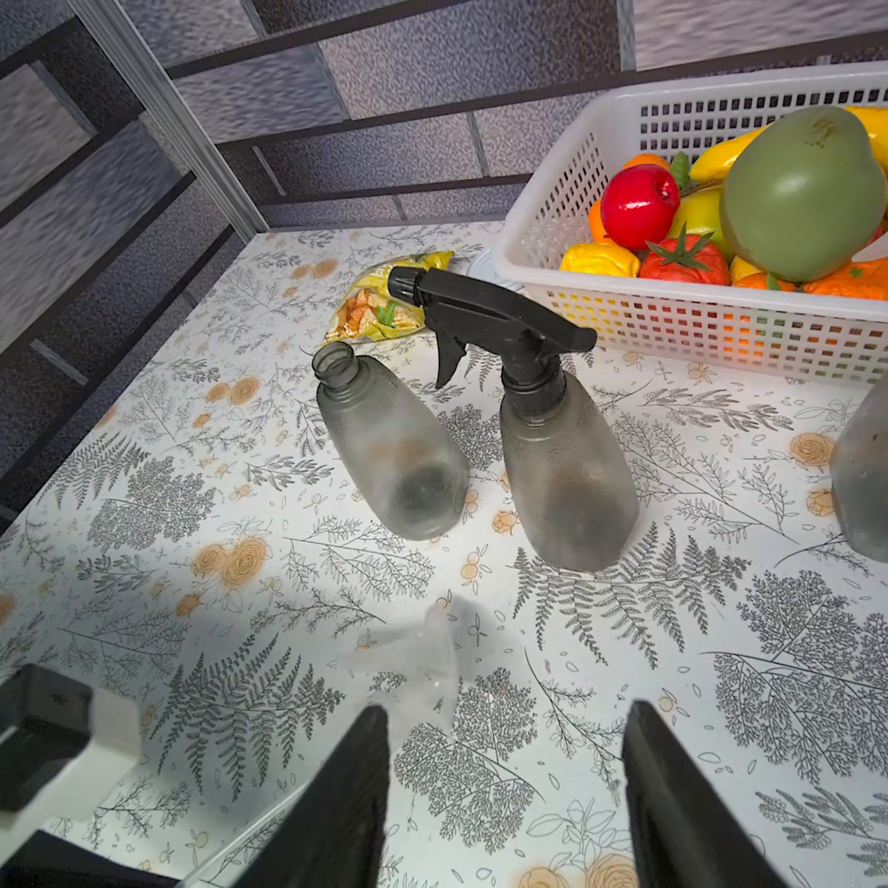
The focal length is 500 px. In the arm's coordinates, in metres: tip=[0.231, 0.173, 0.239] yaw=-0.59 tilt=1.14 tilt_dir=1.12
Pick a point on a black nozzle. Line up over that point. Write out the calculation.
Black nozzle: pixel (495, 319)
Spot straight below the gripper: (620, 817)
Offset right in the picture ~ -0.014 m
Offset up in the picture ~ 0.153 m
Picture right, in the arm's axes = (cos(yaw), sin(yaw)) = (cos(-0.59), sin(-0.59)) = (0.831, -0.556)
Picture up, in the arm's axes = (-sin(yaw), cos(yaw)) = (0.556, 0.831)
Move = offset right * picture right + offset up * picture up = -0.014 * (0.831, -0.556) + 0.153 * (0.556, 0.831) = (0.073, 0.135) m
Goal = tip + move = (0.231, 0.173) + (0.073, 0.135) = (0.304, 0.308) m
Distance to move = sqrt(0.073**2 + 0.135**2) = 0.153 m
Already lined up (within 0.02 m)? 0.153 >= 0.02, so no
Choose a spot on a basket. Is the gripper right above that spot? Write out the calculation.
Basket: pixel (744, 339)
Spot straight below the gripper: (620, 817)
Offset right in the picture ~ 0.126 m
Offset up in the picture ~ 0.259 m
Picture right, in the arm's axes = (cos(yaw), sin(yaw)) = (cos(-0.59), sin(-0.59)) = (0.831, -0.556)
Picture up, in the arm's axes = (-sin(yaw), cos(yaw)) = (0.556, 0.831)
Move = offset right * picture right + offset up * picture up = 0.126 * (0.831, -0.556) + 0.259 * (0.556, 0.831) = (0.249, 0.145) m
Goal = tip + move = (0.231, 0.173) + (0.249, 0.145) = (0.480, 0.318) m
Distance to move = sqrt(0.249**2 + 0.145**2) = 0.288 m
Lined up (within 0.02 m)? 0.288 >= 0.02, so no
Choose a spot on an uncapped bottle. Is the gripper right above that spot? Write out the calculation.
Uncapped bottle: pixel (388, 446)
Spot straight below the gripper: (620, 817)
Offset right in the picture ~ -0.117 m
Offset up in the picture ~ 0.183 m
Picture right, in the arm's axes = (cos(yaw), sin(yaw)) = (cos(-0.59), sin(-0.59)) = (0.831, -0.556)
Picture up, in the arm's axes = (-sin(yaw), cos(yaw)) = (0.556, 0.831)
Move = offset right * picture right + offset up * picture up = -0.117 * (0.831, -0.556) + 0.183 * (0.556, 0.831) = (0.005, 0.217) m
Goal = tip + move = (0.231, 0.173) + (0.005, 0.217) = (0.236, 0.390) m
Distance to move = sqrt(0.005**2 + 0.217**2) = 0.217 m
Lined up (within 0.02 m)? 0.217 >= 0.02, so no
